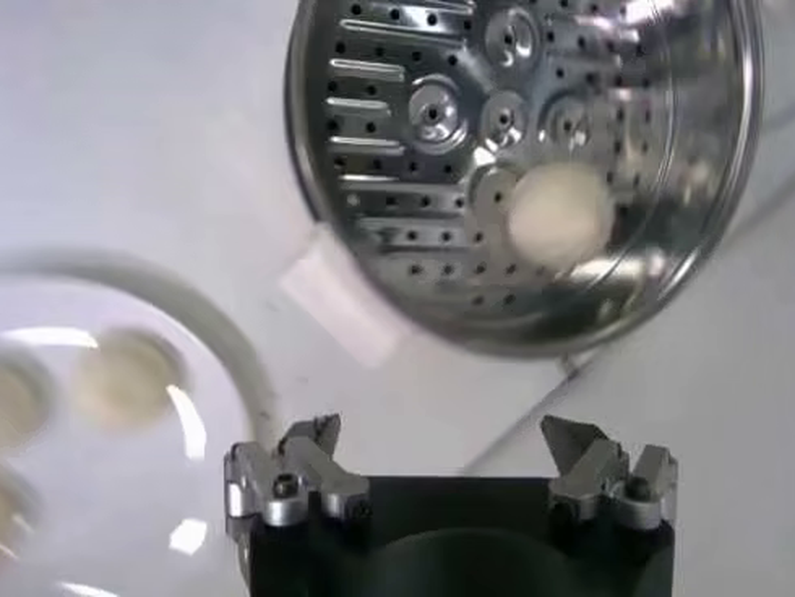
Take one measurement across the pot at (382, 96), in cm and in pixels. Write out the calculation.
Real size ~ 28.5 cm
Edge pixels: (299, 179), (745, 179)
Size in the image = 745 - 299 = 446 px
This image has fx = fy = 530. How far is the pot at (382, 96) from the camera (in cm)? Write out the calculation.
Distance = focal length * real size / size in the image = 530 * 28.5 / 446 = 33.9 cm
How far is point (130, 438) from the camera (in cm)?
46.6
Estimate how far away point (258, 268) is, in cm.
47.8
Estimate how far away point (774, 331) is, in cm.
65.5
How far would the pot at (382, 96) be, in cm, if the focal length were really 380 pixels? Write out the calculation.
Distance = focal length * real size / size in the image = 380 * 28.5 / 446 = 24.3 cm
